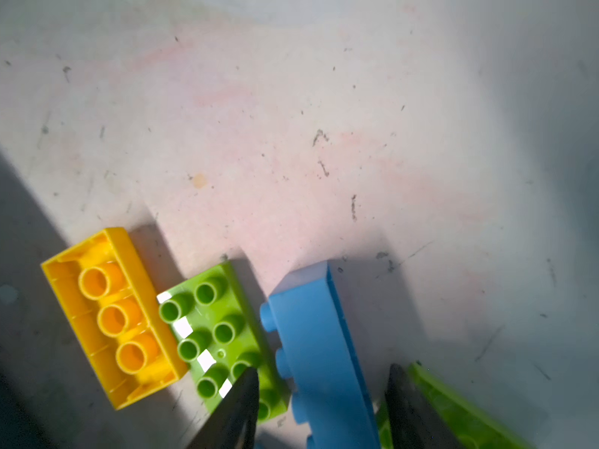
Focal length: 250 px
Relative to the camera, the point at (422, 50) sits at a depth of 10.1 cm.
Between the light blue brick @ (314, 330) and the upturned yellow brick @ (108, 311), the nearer to the camera turns out to be the light blue brick.
Between the table @ (303, 136) and the point at (317, 397), the lens is nearest to the point at (317, 397).
The lime green brick @ (217, 330) is at a depth of 10.3 cm.
The depth of the point at (337, 204) is 10.7 cm.
In this image, the depth of the point at (342, 153) is roughly 10.6 cm.
The Euclidean distance from the point at (525, 249) to the upturned yellow brick @ (108, 311) measures 17.4 cm.
